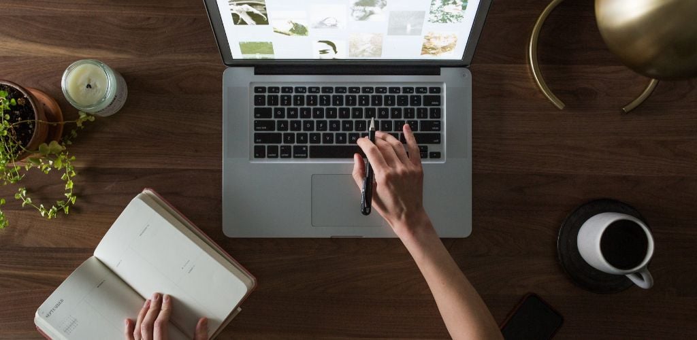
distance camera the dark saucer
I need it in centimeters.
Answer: approximately 80.1 cm
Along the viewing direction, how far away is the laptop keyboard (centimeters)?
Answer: approximately 81.0 cm
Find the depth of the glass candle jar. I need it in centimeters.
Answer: approximately 80.5 cm
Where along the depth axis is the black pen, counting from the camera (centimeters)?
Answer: approximately 75.7 cm
